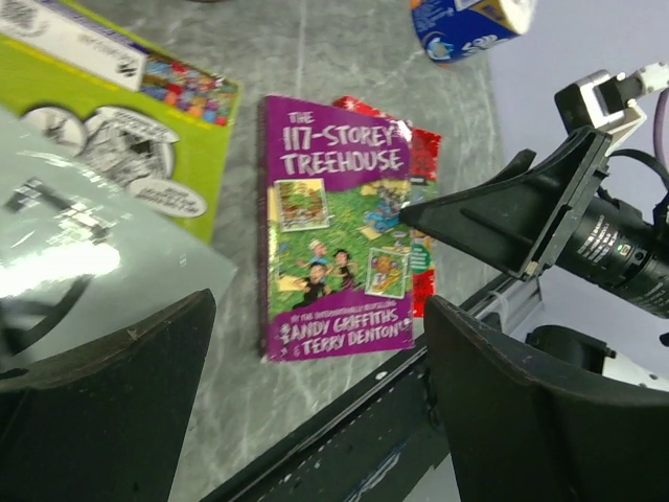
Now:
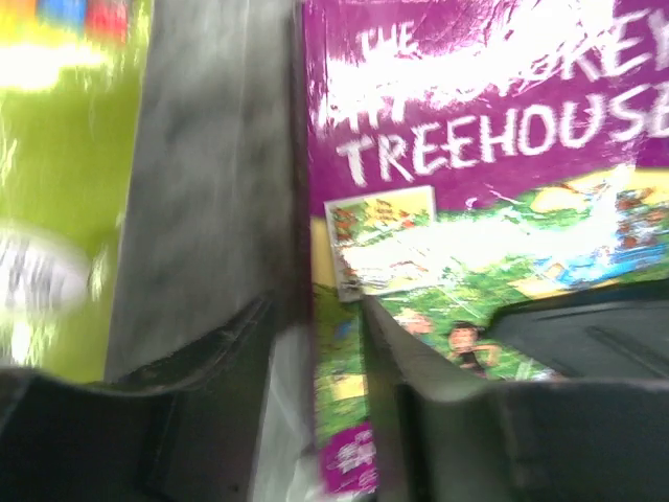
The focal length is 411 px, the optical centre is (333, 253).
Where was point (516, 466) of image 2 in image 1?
on the gripper
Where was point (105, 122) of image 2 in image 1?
[215, 153]
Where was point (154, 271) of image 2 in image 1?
[212, 232]
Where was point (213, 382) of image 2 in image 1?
on the gripper
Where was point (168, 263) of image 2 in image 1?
[218, 229]
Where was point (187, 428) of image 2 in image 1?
on the gripper
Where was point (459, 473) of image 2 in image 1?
on the gripper
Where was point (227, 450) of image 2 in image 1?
on the gripper
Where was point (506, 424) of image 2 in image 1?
on the gripper
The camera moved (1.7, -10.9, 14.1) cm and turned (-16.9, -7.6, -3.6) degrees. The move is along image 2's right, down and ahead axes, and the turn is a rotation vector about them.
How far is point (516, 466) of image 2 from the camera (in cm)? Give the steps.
Same point in image 1: it moves with the camera, so can't triangulate
Depth ≈ 3.2 cm
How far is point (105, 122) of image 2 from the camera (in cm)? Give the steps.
Same point in image 1: (215, 153)
Lens distortion: small
Without the rotation = (215, 153) rotated by (16.9, 7.6, 3.6) degrees = (272, 9)
Disparity in x = 272 − 105 = 167 px
Pixels from centre = 272 − 333 = -61 px
Depth = (focal length × move right − pixels from centre × move ahead) ÷ disparity = (411 × 1.7 − (-61) × 14.1) ÷ 167 = (698.7 − (-860.1)) ÷ 167 = 1558.8 ÷ 167 = 9.3 cm
